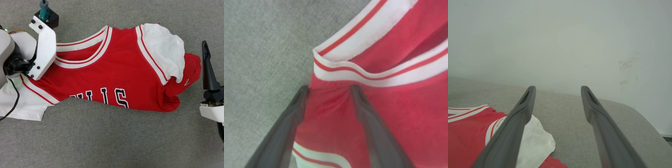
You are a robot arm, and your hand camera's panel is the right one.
- the pale wall at column 557, row 35 distance to camera: 48.2 centimeters.
- depth at pixel column 536, row 143: 19.4 centimeters.
- farther from camera (pixel column 630, row 13 vs pixel column 648, row 127): Pixel column 630, row 13.
- true distance the pale wall at column 557, row 35 to pixel column 536, row 143: 42.5 centimeters.
- pixel column 456, row 44 camera range: 49.9 centimeters.
- pixel column 465, row 60 distance from lens: 53.1 centimeters.
